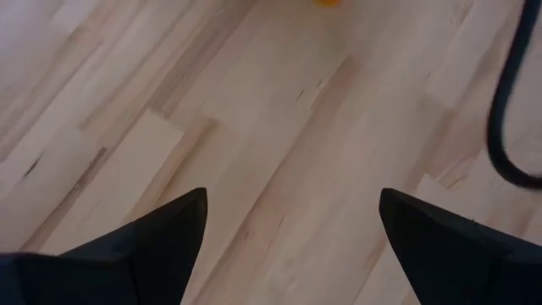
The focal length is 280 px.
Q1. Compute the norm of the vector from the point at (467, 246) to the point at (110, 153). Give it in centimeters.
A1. 26.8 cm

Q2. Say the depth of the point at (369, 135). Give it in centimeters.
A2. 29.0 cm

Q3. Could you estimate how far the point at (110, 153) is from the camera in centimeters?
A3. 24.8 cm

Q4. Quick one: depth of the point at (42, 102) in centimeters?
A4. 24.3 cm

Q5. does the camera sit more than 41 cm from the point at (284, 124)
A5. no

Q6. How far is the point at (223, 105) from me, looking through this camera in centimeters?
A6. 26.8 cm

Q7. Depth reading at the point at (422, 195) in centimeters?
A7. 29.4 cm

